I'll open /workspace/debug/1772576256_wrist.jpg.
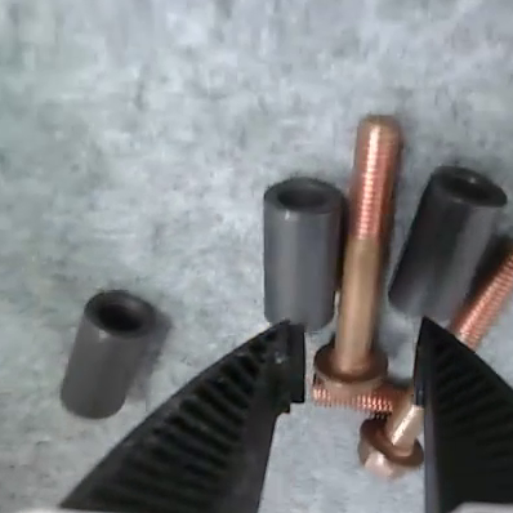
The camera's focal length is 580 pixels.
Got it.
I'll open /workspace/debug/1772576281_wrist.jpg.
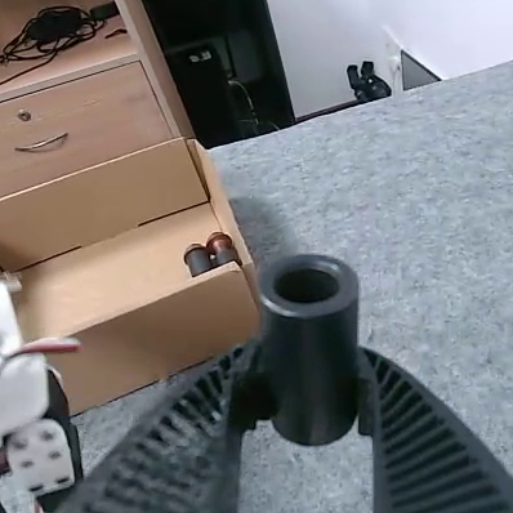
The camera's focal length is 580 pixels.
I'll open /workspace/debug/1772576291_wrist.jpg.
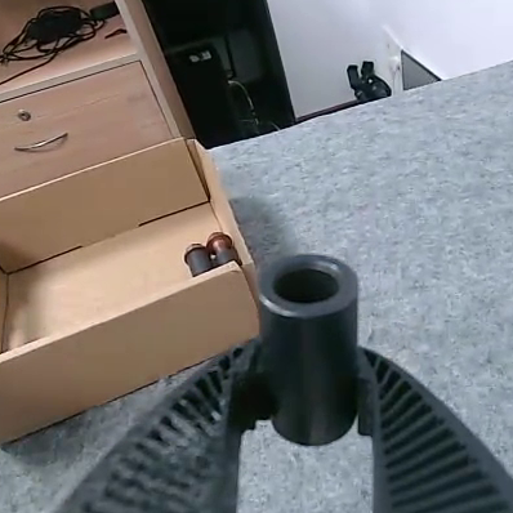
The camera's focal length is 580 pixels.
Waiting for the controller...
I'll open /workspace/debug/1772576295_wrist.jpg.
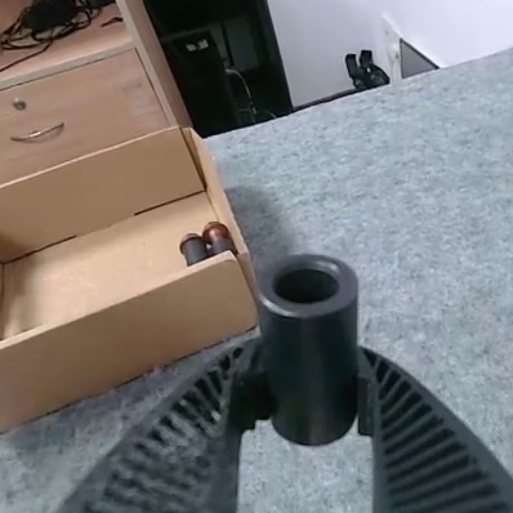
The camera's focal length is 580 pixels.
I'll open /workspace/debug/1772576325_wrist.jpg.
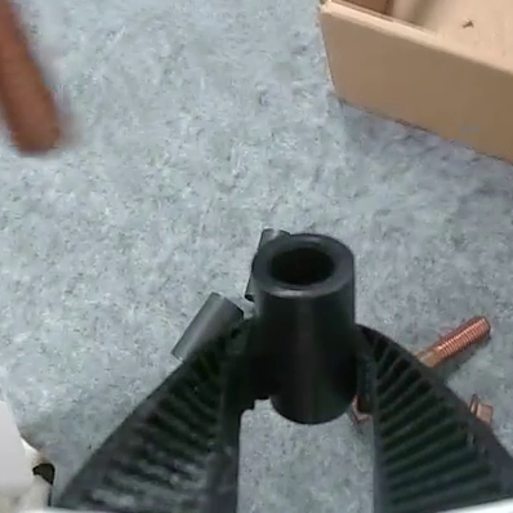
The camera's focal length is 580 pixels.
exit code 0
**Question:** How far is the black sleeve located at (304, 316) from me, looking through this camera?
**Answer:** ~11.2 centimetres

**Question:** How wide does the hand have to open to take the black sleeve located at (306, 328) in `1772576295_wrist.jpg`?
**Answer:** ~1.9 centimetres

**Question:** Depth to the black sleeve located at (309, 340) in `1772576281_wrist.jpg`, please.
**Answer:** ~11.3 centimetres

